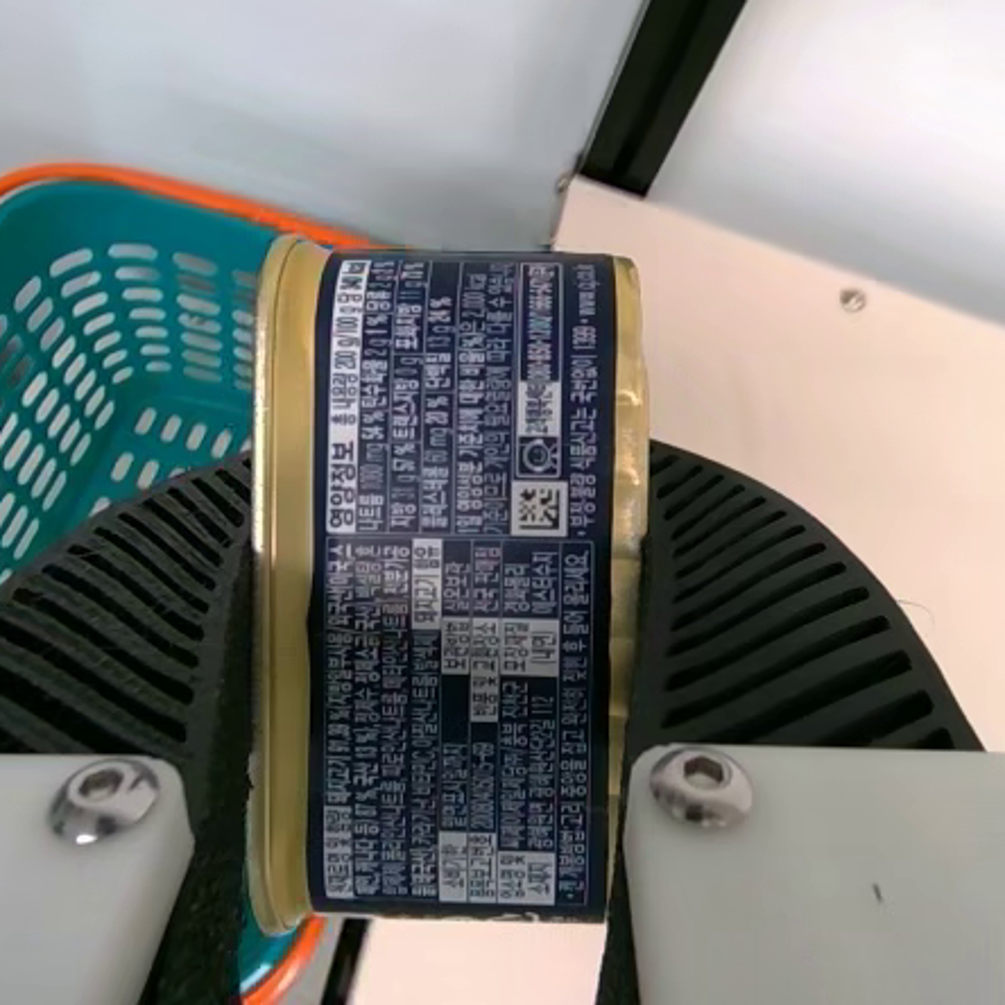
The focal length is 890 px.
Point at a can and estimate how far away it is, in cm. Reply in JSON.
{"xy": [451, 440], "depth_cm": 10.6}
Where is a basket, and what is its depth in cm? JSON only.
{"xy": [69, 370], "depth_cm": 53.0}
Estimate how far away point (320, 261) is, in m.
0.109
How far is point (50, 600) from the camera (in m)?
0.093
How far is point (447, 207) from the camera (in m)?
0.599
